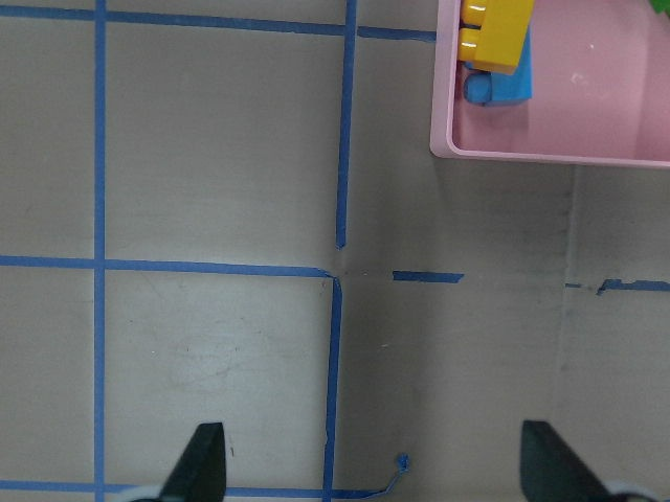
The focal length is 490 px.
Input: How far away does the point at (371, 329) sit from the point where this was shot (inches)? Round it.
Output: 20 in
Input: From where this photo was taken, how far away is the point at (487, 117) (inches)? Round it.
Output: 19 in
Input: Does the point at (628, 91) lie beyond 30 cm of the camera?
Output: Yes
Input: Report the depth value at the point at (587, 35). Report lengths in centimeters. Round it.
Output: 48 cm
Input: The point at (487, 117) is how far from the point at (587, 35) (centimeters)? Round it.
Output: 13 cm
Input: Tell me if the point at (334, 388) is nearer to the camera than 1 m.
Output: Yes
